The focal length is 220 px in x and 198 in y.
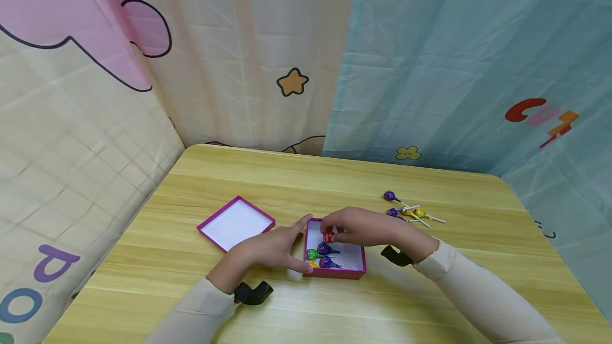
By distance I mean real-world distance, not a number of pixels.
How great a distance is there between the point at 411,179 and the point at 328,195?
0.889 feet

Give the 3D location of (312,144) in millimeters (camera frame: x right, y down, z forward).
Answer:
(15, -106, 759)

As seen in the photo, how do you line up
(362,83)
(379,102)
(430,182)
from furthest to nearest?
1. (430,182)
2. (379,102)
3. (362,83)

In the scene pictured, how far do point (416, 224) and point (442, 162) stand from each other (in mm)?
376

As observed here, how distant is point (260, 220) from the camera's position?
505mm

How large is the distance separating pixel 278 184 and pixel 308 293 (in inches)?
11.60

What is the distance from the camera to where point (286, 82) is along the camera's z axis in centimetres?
57.0

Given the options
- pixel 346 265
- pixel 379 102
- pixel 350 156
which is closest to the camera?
pixel 346 265

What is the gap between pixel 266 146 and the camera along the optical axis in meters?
0.744

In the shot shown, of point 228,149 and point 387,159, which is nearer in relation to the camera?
point 228,149

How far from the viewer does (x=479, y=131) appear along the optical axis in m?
0.684

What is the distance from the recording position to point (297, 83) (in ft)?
1.910

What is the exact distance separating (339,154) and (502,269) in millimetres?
515

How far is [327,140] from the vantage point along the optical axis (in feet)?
2.258

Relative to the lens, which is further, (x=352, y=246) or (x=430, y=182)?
(x=430, y=182)

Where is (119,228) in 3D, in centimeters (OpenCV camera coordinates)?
(-43.1, 14.3, 50.9)

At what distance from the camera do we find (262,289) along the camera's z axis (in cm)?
37.3

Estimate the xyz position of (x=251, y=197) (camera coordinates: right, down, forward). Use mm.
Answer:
(-145, 71, 567)

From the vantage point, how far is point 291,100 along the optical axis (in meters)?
0.620

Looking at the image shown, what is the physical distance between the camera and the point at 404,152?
76.1cm

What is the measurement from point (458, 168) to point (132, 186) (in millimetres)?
1016

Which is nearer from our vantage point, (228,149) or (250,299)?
(250,299)

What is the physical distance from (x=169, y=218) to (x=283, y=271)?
0.293 meters
